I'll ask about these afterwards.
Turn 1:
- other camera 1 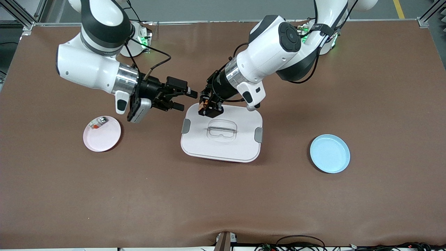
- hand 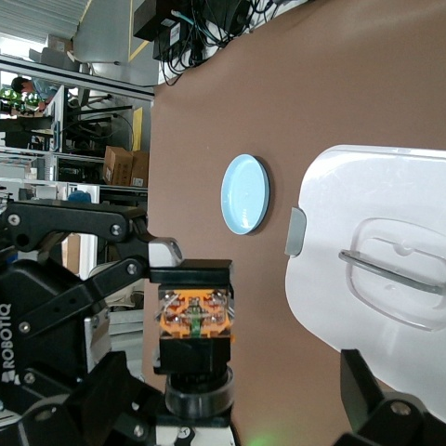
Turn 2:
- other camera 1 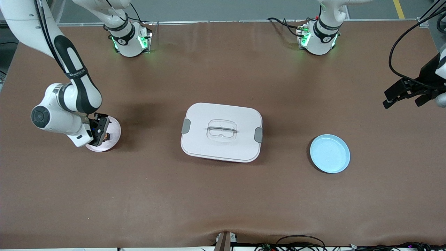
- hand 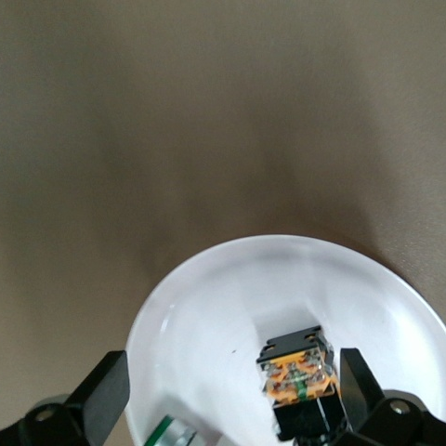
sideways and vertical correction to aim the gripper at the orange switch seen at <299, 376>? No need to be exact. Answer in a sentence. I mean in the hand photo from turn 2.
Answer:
Along its own axes, the gripper should go toward the orange switch seen at <299, 376> by 3 centimetres right and 1 centimetre down.
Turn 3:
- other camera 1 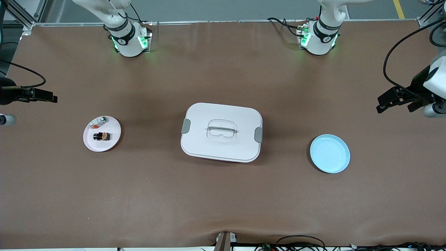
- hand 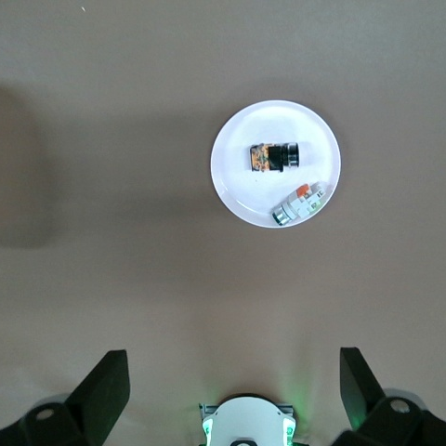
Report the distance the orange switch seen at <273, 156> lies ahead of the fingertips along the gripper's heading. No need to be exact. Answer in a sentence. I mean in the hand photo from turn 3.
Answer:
The gripper's remaining advance to be level with the orange switch seen at <273, 156> is 35 centimetres.
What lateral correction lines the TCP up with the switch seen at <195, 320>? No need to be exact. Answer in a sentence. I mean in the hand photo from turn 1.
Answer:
The arm's lateral step to align the jaws with the switch seen at <195, 320> is 2 centimetres left.
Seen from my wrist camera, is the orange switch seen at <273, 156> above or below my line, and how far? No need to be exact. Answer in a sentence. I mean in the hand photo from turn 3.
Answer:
In gripper coordinates, the vertical delta from the gripper's pointing axis to the orange switch seen at <273, 156> is 11 centimetres up.
